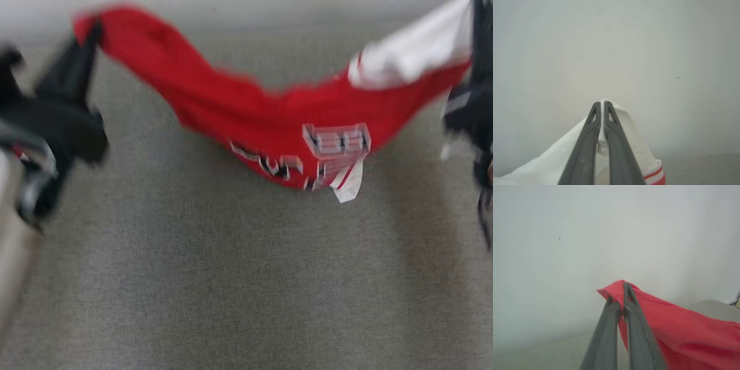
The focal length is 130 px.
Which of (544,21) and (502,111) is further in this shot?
(502,111)

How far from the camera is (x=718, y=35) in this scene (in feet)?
1.350

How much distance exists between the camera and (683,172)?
26.8cm

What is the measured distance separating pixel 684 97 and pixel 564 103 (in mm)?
440

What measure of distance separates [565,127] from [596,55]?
31.6cm

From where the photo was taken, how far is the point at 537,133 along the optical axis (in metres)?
0.515

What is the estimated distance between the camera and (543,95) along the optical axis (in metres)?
0.474

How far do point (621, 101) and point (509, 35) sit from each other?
465 millimetres

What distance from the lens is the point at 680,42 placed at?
419mm

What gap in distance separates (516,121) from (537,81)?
21.6 centimetres

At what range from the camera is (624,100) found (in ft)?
1.545

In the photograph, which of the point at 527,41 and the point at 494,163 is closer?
the point at 527,41

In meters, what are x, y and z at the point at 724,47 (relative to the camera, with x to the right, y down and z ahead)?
(0.339, -0.143, 0.419)

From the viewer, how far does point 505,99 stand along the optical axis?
482 millimetres

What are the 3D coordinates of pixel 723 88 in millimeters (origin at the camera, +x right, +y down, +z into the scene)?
(360, -12, 445)

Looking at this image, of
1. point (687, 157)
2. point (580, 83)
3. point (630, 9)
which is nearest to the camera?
point (687, 157)

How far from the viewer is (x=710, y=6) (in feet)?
1.281

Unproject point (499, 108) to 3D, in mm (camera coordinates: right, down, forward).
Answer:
(-500, 67, 492)

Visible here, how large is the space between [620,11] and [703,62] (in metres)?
0.309

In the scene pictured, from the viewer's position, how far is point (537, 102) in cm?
48.2

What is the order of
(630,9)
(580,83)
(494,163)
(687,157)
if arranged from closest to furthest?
(687,157) → (630,9) → (580,83) → (494,163)

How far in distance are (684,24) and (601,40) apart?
260mm

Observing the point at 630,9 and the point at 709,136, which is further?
the point at 709,136
